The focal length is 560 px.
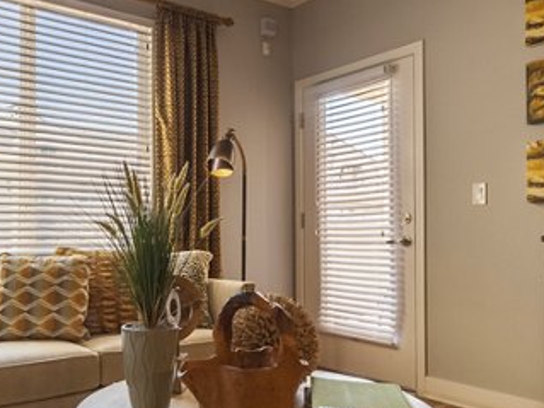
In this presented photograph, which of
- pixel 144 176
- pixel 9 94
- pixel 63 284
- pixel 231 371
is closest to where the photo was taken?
pixel 231 371

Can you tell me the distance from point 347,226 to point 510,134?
1.16 meters

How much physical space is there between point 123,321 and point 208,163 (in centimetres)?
93

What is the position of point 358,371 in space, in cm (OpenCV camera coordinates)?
(55, 109, 375)

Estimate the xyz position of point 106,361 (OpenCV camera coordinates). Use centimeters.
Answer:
(-70, 66, 227)

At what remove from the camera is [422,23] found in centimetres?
352

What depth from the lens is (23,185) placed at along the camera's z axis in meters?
2.98

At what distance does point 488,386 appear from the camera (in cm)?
311

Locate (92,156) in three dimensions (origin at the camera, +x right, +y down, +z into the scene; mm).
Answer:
(-1080, -289, 3283)

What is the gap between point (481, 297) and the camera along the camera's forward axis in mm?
3170

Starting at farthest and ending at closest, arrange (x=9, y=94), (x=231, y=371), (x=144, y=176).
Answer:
(x=144, y=176)
(x=9, y=94)
(x=231, y=371)

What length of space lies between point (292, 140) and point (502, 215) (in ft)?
5.48

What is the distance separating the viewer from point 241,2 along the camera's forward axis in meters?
4.07

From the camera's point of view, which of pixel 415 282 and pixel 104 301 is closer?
pixel 104 301

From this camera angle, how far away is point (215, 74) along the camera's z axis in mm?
3758

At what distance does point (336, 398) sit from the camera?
1.43m

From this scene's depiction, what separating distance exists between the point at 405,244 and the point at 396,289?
28 cm

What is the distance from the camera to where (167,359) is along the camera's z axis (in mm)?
1363

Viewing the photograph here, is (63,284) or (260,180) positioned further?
(260,180)

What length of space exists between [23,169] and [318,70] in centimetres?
219

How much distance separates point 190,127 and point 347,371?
192cm

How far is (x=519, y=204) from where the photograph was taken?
3037 millimetres
